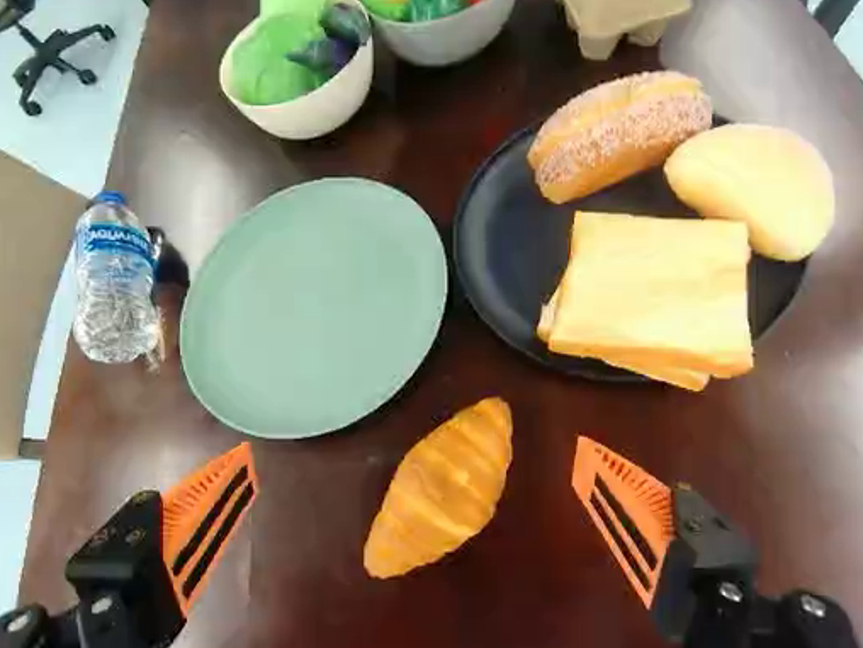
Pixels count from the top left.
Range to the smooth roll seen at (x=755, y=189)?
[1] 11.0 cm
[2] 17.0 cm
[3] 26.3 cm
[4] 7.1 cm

3

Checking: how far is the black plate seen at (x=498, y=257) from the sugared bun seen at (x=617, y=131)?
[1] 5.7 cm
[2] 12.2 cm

2

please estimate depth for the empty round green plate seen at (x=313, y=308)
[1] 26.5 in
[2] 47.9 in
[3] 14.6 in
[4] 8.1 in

3

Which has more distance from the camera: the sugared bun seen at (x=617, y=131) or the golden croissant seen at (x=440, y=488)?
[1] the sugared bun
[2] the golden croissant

1

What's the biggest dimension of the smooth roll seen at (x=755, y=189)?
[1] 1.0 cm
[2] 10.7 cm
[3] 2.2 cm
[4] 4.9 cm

2

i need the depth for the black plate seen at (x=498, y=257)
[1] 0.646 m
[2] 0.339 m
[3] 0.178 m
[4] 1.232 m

2

